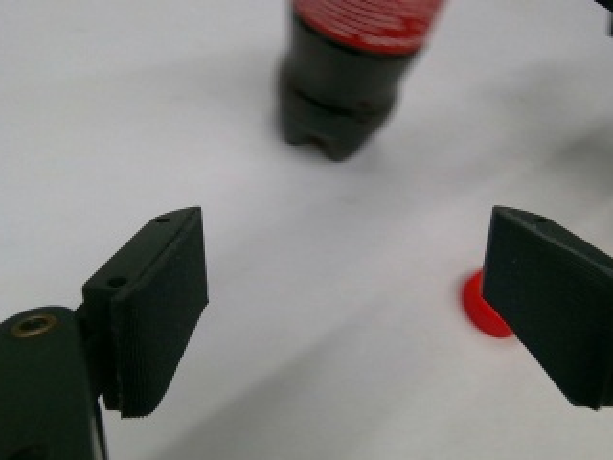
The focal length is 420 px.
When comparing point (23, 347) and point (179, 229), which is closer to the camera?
point (23, 347)

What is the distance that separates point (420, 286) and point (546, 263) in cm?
10.3

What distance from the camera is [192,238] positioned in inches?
3.61

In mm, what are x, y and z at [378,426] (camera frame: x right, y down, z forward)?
(26, 71, 149)

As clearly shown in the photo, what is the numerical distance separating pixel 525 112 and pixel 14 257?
30.0cm

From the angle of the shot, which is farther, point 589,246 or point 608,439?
point 608,439

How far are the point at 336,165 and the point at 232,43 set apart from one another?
10.6 cm

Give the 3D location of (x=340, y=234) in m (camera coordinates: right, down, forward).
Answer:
(0.015, 0.002, 0.191)

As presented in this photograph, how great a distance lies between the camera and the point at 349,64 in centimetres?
16.9

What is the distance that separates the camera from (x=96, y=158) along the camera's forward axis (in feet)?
0.610

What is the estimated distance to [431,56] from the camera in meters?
0.291

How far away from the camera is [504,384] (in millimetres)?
169

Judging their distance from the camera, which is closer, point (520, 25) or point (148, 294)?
point (148, 294)

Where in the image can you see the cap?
(479, 305)

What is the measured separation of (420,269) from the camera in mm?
191

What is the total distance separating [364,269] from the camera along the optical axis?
0.605ft

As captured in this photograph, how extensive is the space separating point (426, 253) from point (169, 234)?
139mm

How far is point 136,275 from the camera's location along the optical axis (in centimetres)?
7.3
